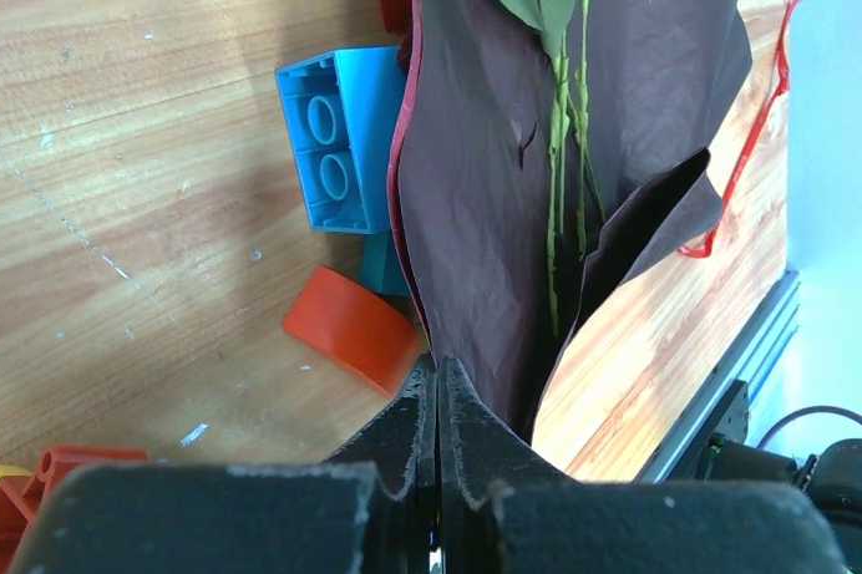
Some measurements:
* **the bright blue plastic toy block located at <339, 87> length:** 47mm
